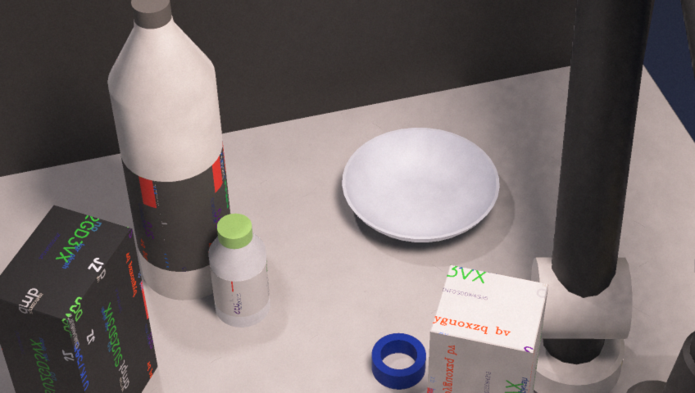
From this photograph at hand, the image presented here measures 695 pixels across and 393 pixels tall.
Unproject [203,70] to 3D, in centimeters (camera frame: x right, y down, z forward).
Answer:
(-11.7, -10.2, 110.7)

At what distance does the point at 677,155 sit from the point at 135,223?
552 millimetres

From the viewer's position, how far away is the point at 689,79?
2.400m

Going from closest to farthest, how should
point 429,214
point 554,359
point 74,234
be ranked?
point 74,234, point 554,359, point 429,214

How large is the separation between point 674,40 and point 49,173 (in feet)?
4.725

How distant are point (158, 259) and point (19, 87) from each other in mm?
229

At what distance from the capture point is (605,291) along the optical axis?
1103mm

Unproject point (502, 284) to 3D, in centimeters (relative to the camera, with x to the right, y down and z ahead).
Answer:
(11.4, 6.5, 100.3)

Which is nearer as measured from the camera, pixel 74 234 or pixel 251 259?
pixel 74 234

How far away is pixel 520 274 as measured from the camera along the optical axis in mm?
1274

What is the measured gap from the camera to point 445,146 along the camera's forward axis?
136.4 cm

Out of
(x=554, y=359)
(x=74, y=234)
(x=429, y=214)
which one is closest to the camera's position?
(x=74, y=234)

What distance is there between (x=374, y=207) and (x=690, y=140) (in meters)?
0.339

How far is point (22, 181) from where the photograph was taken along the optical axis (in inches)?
53.90

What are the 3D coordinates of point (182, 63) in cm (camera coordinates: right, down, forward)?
(-13.1, -10.6, 108.8)

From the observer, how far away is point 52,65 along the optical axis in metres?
1.294

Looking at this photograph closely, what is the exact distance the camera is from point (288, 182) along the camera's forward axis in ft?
4.473

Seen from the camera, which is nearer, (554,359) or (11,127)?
(554,359)

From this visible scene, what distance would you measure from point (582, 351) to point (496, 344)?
204mm

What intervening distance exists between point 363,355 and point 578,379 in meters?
0.191

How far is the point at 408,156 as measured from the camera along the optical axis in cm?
136.8

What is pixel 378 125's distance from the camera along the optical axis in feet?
4.656

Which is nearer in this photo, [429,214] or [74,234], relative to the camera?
[74,234]
